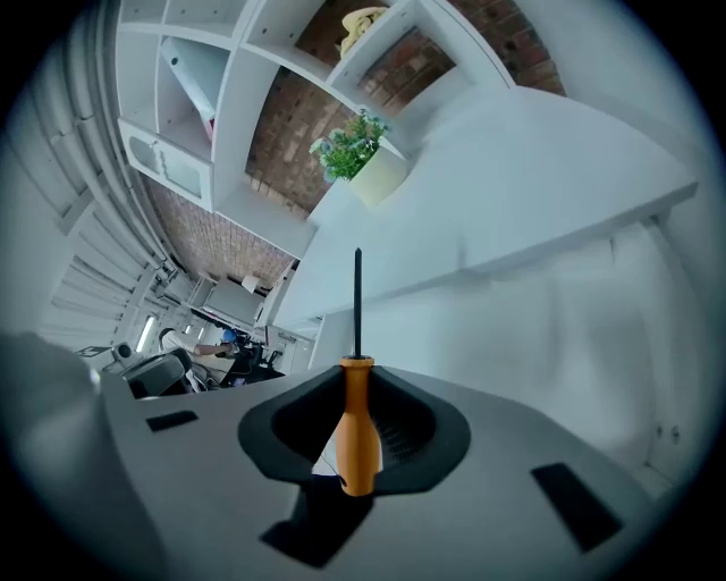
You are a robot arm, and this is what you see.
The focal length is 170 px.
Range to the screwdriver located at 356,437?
9.6 cm.
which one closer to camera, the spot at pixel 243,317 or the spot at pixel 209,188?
The spot at pixel 209,188.
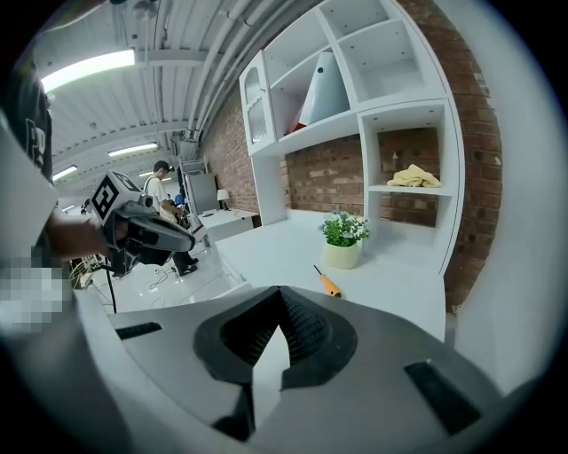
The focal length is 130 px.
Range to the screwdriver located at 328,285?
33.9 cm.
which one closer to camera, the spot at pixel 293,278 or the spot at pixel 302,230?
The spot at pixel 293,278.
